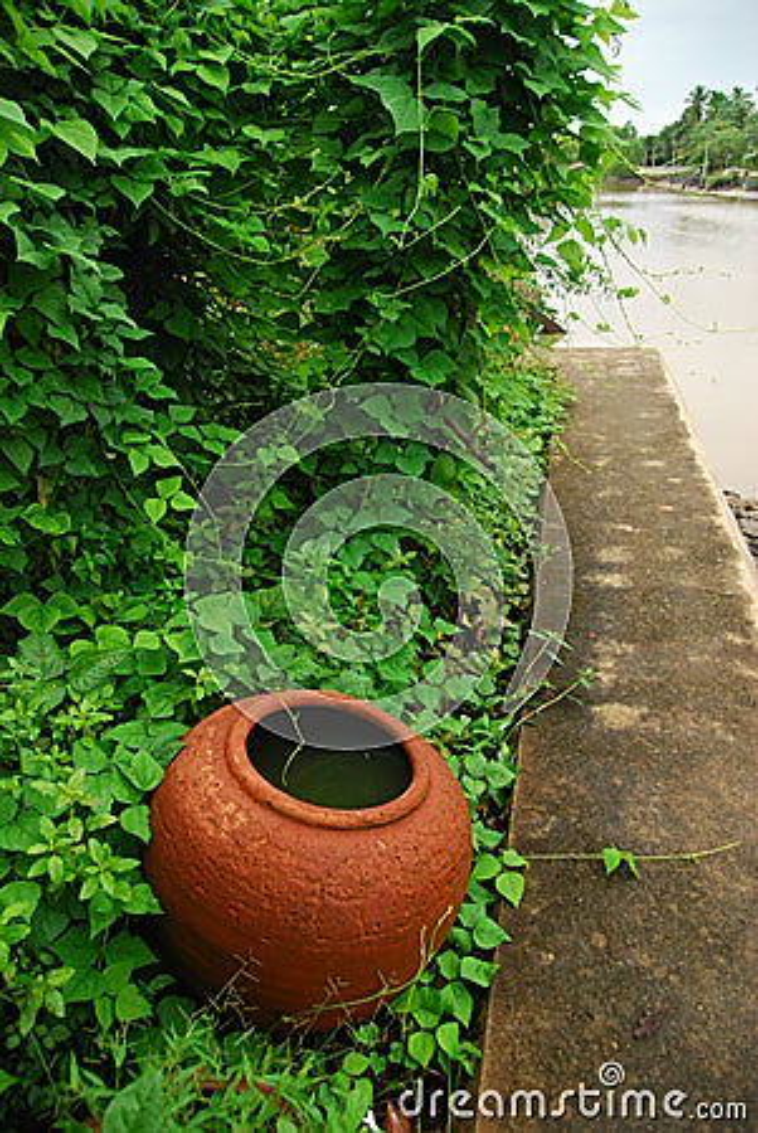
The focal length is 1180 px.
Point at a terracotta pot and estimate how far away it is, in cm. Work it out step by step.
Location: (303, 867)
Opposite edges: (152, 801), (446, 930)
Span in pixels = √((446 − 152)² + (930 − 801)²) = 321 px
Actual span ≈ 51.4 cm
Distance = focal length × actual span ÷ span in pixels = 1180 × 51.4 ÷ 321 = 188.9 cm
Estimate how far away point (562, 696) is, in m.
2.848
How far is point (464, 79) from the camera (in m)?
2.525
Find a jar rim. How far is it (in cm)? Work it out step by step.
Location: (311, 809)
Opposite edges: (227, 733), (426, 789)
Span in pixels = √((426 − 227)² + (789 − 733)²) = 207 px
Actual span ≈ 33.8 cm
Distance = focal length × actual span ÷ span in pixels = 1180 × 33.8 ÷ 207 = 192.7 cm
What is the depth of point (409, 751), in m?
2.057
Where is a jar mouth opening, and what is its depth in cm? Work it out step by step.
Location: (328, 759)
Opposite edges: (230, 733), (426, 786)
Span in pixels = √((426 − 230)² + (786 − 733)²) = 203 px
Actual span ≈ 35.3 cm
Distance = focal length × actual span ÷ span in pixels = 1180 × 35.3 ÷ 203 = 205.2 cm
